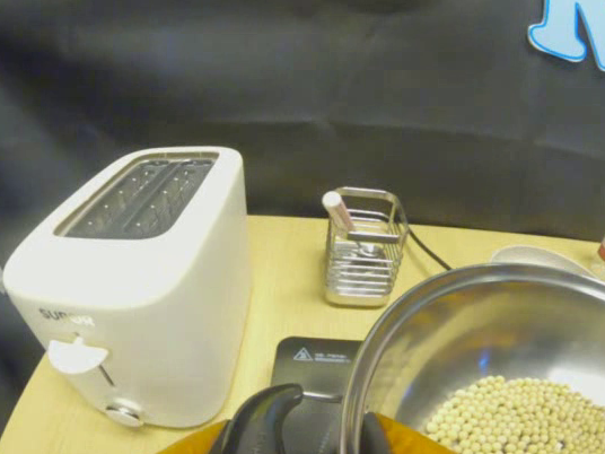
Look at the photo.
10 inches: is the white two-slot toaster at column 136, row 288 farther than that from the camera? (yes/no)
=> No.
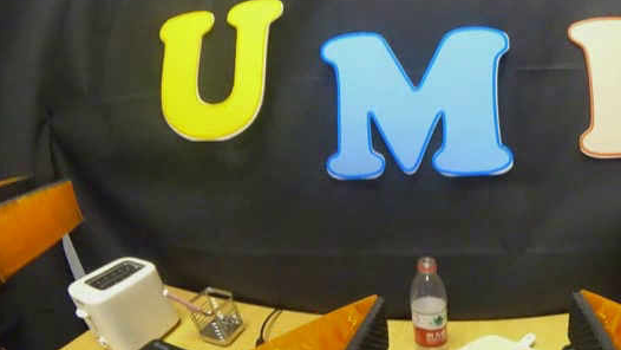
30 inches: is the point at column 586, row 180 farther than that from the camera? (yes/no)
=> No.
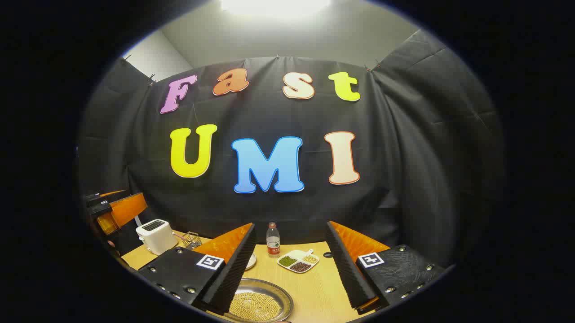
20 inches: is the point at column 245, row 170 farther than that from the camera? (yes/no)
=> Yes.
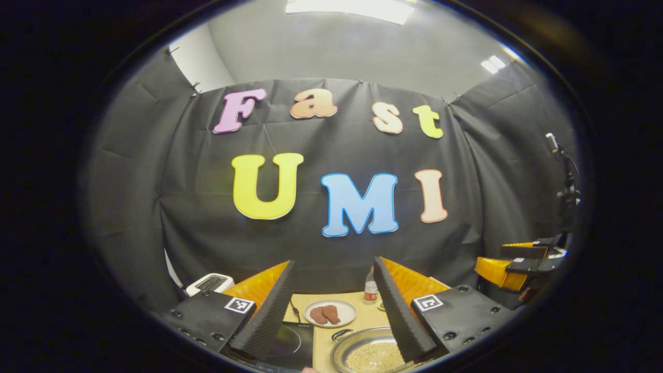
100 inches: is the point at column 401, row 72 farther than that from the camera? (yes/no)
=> No.
